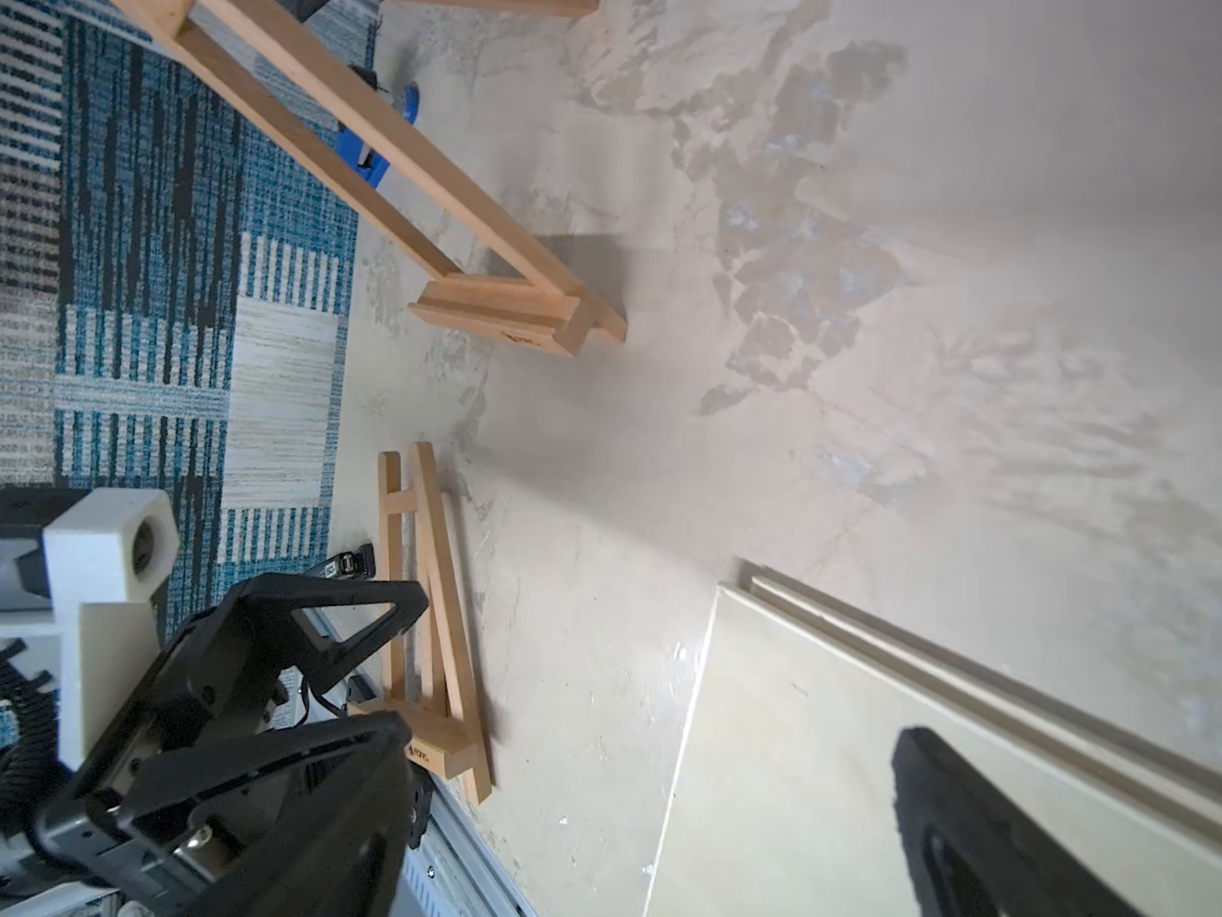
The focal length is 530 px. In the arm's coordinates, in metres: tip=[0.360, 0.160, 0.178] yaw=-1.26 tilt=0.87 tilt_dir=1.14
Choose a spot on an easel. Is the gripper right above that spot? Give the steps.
Easel: at (450, 750)
Going straight down, the gripper lands at: (915, 623)
Error right in the image ≈ -0.316 m
Error up in the image ≈ -0.125 m
Image right, in the arm's axes = (cos(yaw), sin(yaw)) = (cos(-1.26), sin(-1.26)) = (0.306, -0.952)
Image up, in the arm's axes = (-sin(yaw), cos(yaw)) = (0.952, 0.306)
Move = error right × image right + error up × image up = -0.316 × (0.306, -0.952) + (-0.125) × (0.952, 0.306) = (-0.216, 0.263) m
Goal = tip + move = (0.360, 0.160) + (-0.216, 0.263) = (0.144, 0.423) m
Distance to move = √((-0.216)² + 0.263²) = 0.340 m
Lined up (within 0.02 m)? 0.340 ≥ 0.02, so no
